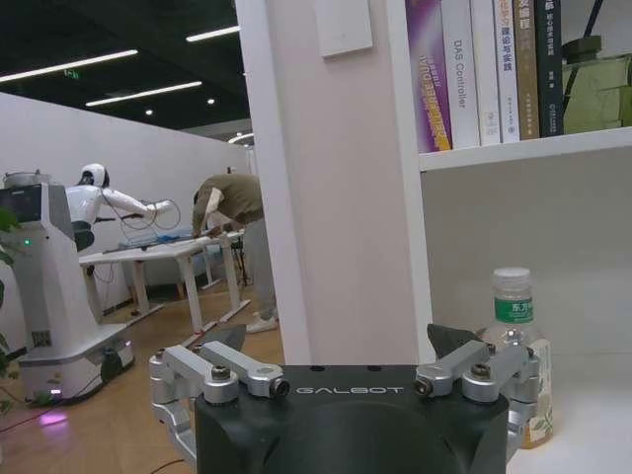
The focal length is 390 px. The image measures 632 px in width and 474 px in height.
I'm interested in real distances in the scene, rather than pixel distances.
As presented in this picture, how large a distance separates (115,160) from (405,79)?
4.676m

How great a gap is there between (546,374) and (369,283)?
1.049 feet

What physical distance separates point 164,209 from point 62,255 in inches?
28.22

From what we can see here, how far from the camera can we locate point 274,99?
2.194 feet

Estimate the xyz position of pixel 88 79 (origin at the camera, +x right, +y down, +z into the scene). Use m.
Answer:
(-3.363, -2.397, 5.663)

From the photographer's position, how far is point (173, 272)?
450.7 centimetres

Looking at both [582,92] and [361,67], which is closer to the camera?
[582,92]

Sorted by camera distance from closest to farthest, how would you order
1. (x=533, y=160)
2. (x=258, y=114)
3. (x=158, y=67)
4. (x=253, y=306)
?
(x=533, y=160)
(x=258, y=114)
(x=253, y=306)
(x=158, y=67)

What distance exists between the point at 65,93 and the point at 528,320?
666.9cm

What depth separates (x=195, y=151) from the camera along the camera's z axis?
5.794 m

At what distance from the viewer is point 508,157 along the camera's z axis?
39.2cm

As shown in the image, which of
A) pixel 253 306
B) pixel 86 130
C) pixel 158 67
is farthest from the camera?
pixel 158 67

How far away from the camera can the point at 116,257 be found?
3.055 m

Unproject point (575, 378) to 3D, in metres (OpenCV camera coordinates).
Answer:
(0.379, 0.200, 0.567)

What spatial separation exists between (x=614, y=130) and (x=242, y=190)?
2364 millimetres

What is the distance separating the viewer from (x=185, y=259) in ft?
9.755

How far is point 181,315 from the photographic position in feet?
12.021

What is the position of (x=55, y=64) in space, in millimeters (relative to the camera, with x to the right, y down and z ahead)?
(-3538, -2409, 5217)

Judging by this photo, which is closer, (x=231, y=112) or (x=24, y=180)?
(x=24, y=180)

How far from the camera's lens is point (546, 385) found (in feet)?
1.427

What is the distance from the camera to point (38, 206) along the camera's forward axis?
2.159 metres

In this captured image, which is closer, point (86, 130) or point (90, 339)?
point (90, 339)

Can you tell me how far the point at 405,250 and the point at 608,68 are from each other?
363 mm
